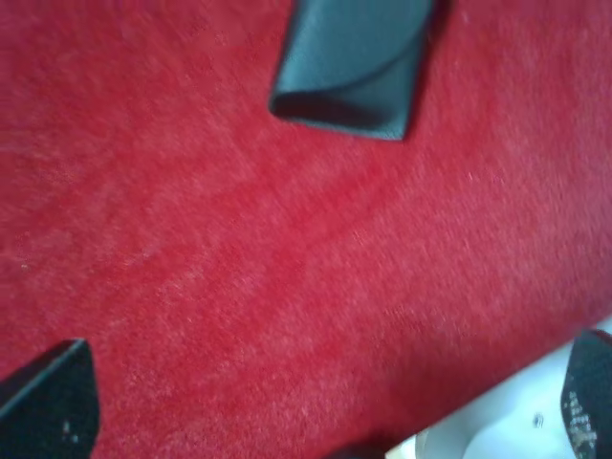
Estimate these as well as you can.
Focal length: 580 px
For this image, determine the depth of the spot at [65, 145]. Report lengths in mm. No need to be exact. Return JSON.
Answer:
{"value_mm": 311}
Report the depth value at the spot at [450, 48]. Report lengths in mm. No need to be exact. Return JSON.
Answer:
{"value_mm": 315}
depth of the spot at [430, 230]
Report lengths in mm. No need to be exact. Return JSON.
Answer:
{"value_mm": 300}
